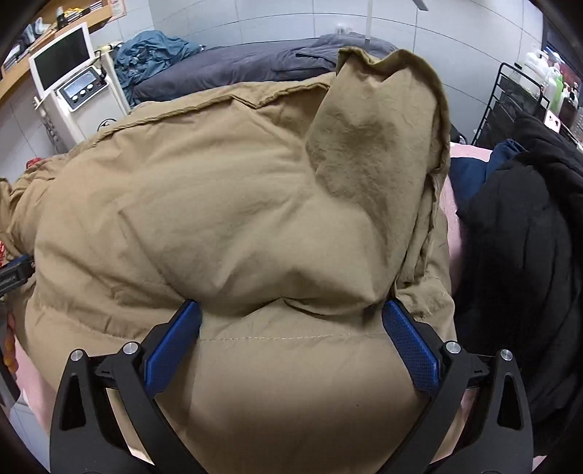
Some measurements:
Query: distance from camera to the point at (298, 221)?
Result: 9.8 cm
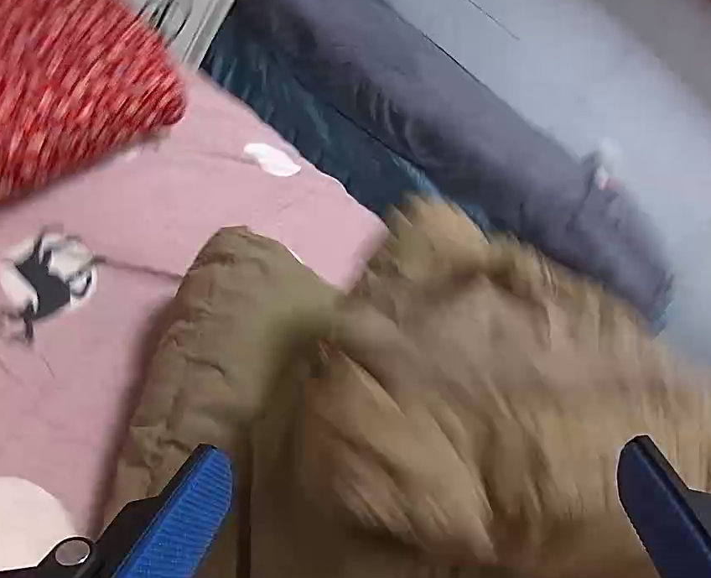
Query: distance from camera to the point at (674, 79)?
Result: 128.1 cm
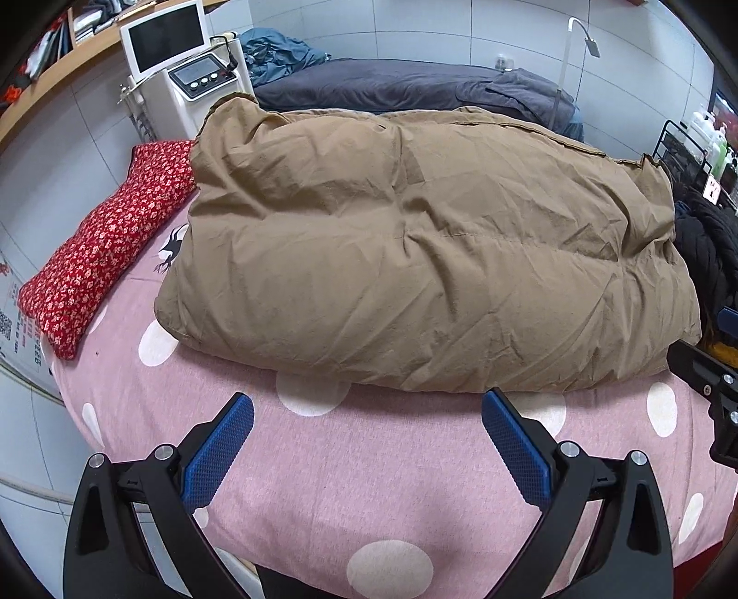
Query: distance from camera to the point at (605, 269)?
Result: 16.9 cm
